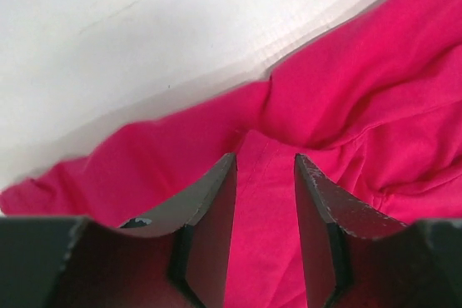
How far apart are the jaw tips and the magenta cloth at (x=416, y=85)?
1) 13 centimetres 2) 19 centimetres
1
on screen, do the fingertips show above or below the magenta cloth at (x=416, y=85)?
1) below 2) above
1
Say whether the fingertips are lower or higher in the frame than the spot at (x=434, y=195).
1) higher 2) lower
1
